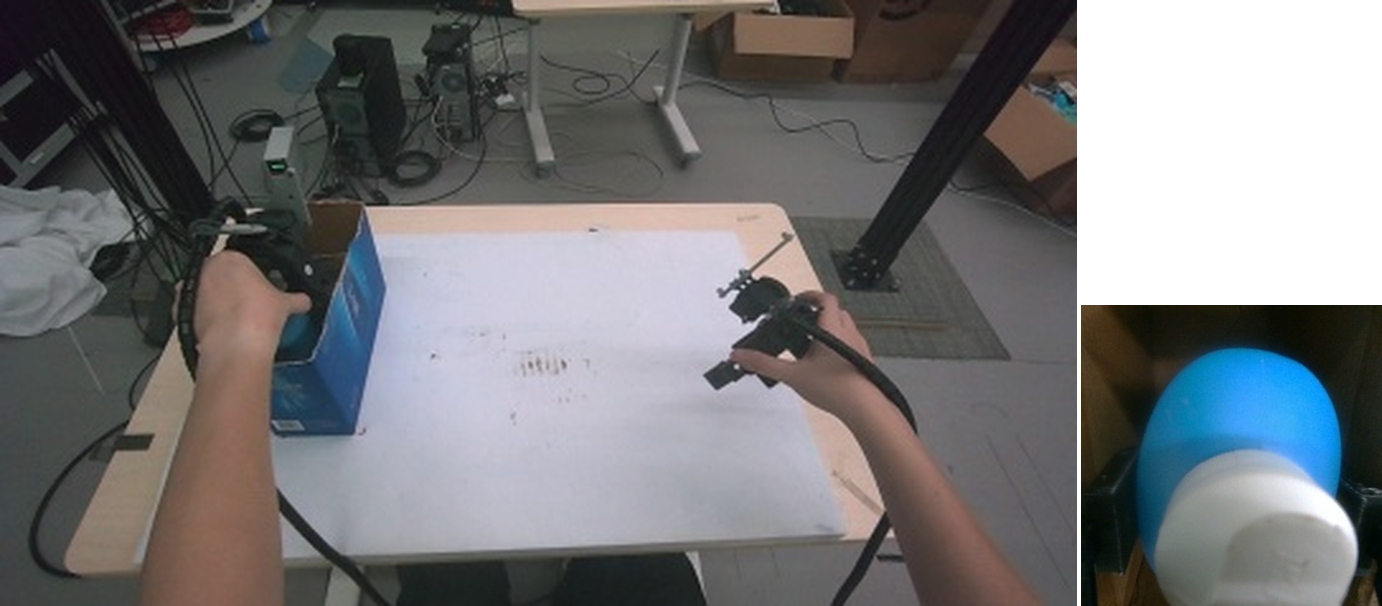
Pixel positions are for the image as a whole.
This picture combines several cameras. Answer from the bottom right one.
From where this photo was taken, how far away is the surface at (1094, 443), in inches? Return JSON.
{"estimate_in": 2.9}
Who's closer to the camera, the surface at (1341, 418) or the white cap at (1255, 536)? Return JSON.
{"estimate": "white cap at (1255, 536)"}
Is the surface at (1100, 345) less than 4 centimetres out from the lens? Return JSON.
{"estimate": false}
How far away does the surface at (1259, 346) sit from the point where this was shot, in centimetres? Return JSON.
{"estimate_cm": 21.6}
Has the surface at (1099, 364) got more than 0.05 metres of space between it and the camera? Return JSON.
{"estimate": true}
